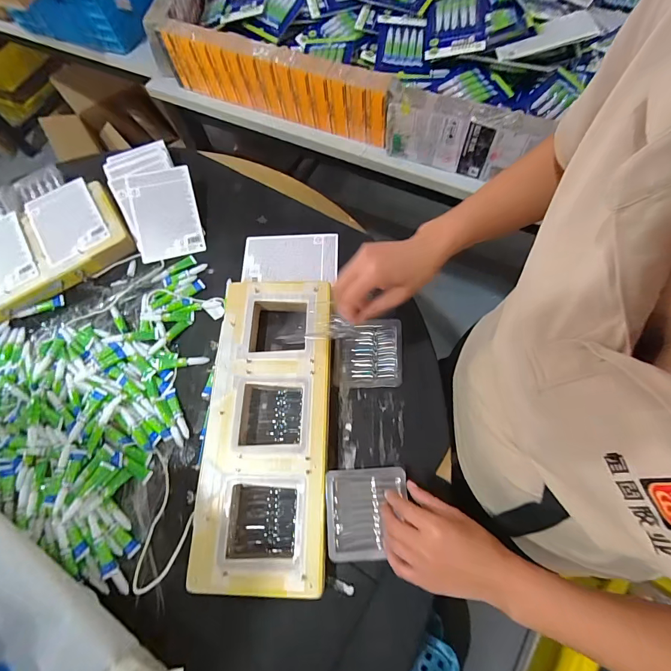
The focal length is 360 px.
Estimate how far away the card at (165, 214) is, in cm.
66.6
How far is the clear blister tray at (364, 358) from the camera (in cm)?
55.0
